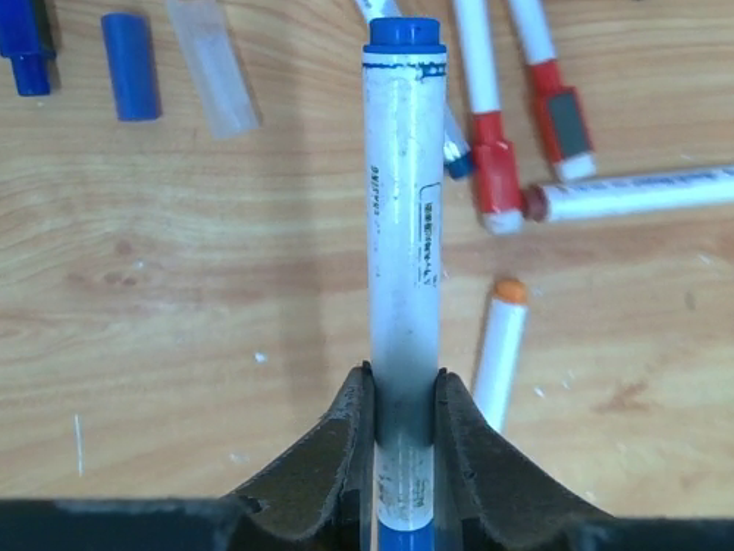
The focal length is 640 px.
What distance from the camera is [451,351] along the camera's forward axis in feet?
0.772

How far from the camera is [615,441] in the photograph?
0.250 metres

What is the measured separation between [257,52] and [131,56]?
38 mm

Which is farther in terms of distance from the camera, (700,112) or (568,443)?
(568,443)

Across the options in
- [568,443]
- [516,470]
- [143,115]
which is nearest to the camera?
[516,470]

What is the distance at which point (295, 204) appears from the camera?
8.65 inches

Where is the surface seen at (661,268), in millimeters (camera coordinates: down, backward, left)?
(-3, -237, -114)

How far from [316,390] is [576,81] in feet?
0.471

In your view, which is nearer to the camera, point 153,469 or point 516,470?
point 516,470

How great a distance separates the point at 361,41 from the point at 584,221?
0.101m

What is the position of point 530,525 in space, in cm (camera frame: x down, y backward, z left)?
(2.7, -6.7, -1.8)

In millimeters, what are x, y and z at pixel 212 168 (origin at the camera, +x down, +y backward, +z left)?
(-35, -215, 50)

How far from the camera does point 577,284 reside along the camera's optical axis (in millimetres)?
235

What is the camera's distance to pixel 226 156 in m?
0.215

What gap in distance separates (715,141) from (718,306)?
0.211ft

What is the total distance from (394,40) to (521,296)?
134mm

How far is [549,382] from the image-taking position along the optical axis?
24.2 centimetres

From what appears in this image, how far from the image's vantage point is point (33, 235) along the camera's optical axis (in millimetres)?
214

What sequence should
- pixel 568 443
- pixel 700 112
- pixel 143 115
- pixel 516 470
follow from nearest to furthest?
pixel 516 470 < pixel 143 115 < pixel 700 112 < pixel 568 443

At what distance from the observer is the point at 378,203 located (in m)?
0.121

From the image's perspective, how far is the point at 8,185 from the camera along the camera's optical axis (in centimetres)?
21.0
